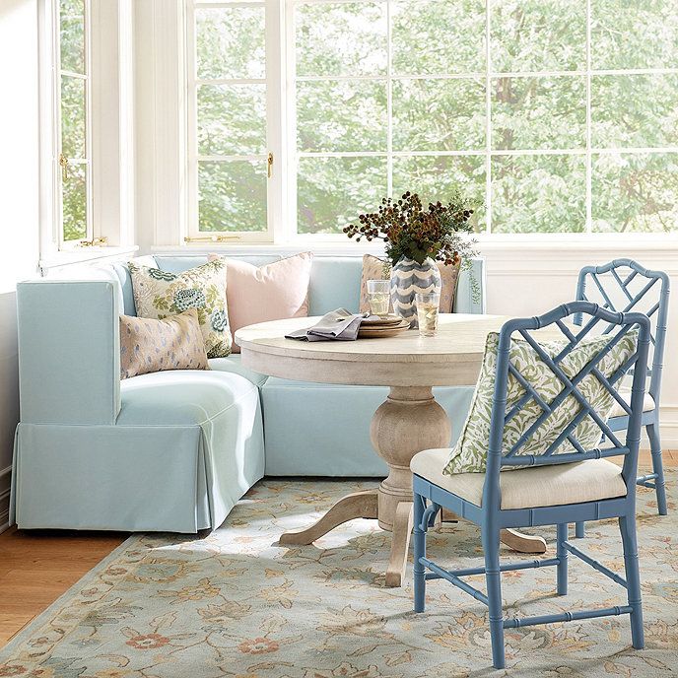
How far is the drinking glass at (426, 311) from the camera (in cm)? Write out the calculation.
Edges: (428, 292), (427, 336)
Actual size ≈ 14.1 cm
Apparent size = √((428 − 427)² + (336 − 292)²) = 44 px
Focal length ≈ 1070 px
Depth = focal length × actual size / apparent size = 1070 × 14.1 / 44 = 342.9 cm
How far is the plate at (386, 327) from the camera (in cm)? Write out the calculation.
Edges: (358, 329), (408, 327)
Actual size ≈ 15.6 cm
Apparent size = √((408 − 358)² + (329 − 327)²) = 50 px
Depth = focal length × actual size / apparent size = 1070 × 15.6 / 50 = 333.8 cm
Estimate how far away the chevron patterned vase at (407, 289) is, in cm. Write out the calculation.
Edges: (412, 260), (412, 328)
Actual size ≈ 23.1 cm
Apparent size = 328 − 260 = 68 px
Depth = focal length × actual size / apparent size = 1070 × 23.1 / 68 = 363.5 cm
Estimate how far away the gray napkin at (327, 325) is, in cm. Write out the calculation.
Edges: (285, 335), (358, 333)
Actual size ≈ 22.5 cm
Apparent size = √((358 − 285)² + (335 − 333)²) = 73 px
Depth = focal length × actual size / apparent size = 1070 × 22.5 / 73 = 329.8 cm
